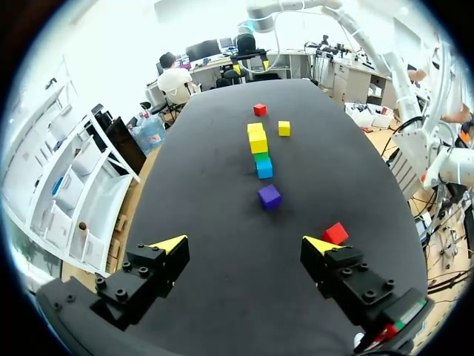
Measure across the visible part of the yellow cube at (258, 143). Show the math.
Physical size: about 4.3 cm
Edges: (256, 130), (260, 152)
Size in pixels = sqrt((260 - 256)^2 + (152 - 130)^2) = 22 px
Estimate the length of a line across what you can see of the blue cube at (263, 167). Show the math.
Physical size: about 3.7 cm
Edges: (263, 160), (265, 178)
Size in pixels = sqrt((265 - 263)^2 + (178 - 160)^2) = 18 px
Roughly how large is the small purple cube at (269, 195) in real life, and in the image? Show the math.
Physical size: about 3.9 cm
Edges: (266, 187), (274, 207)
Size in pixels = sqrt((274 - 266)^2 + (207 - 187)^2) = 22 px
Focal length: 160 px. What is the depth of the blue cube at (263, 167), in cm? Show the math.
Depth = focal length * physical size / size in pixels = 160 * 3.7 / 18 = 32.9 cm
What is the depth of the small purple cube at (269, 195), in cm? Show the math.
Depth = focal length * physical size / size in pixels = 160 * 3.9 / 22 = 28.4 cm
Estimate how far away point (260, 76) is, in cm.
241.5
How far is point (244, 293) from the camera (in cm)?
19.7
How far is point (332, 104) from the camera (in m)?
0.501
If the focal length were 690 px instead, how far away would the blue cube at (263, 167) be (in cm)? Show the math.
Depth = focal length * physical size / size in pixels = 690 * 3.7 / 18 = 141.8 cm
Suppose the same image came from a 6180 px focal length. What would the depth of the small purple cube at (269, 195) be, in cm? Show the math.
Depth = focal length * physical size / size in pixels = 6180 * 3.9 / 22 = 1095.5 cm
